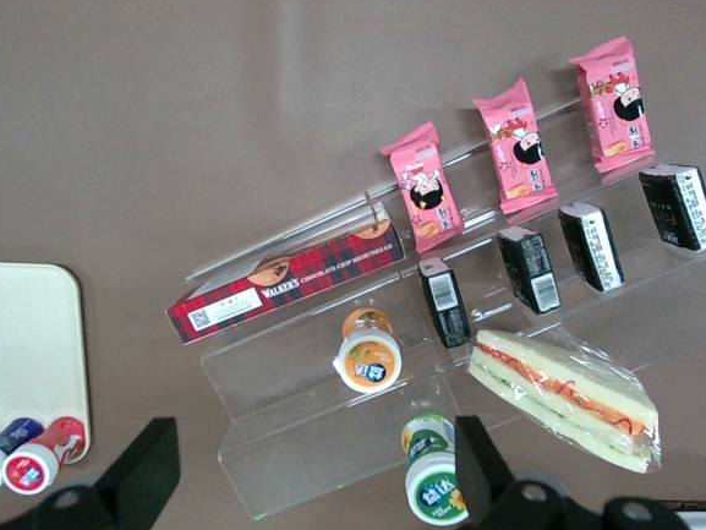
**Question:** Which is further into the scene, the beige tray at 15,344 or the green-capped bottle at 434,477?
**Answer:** The beige tray.

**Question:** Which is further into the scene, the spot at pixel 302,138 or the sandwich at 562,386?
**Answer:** The spot at pixel 302,138.

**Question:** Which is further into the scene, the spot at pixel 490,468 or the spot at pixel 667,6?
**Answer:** The spot at pixel 667,6.

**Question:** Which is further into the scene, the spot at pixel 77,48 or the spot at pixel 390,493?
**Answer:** The spot at pixel 390,493.

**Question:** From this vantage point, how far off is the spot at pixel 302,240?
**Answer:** Approximately 549 mm.

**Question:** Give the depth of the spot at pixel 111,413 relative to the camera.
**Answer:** Approximately 611 mm.

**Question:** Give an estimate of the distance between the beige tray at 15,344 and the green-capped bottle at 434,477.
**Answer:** Approximately 547 mm.

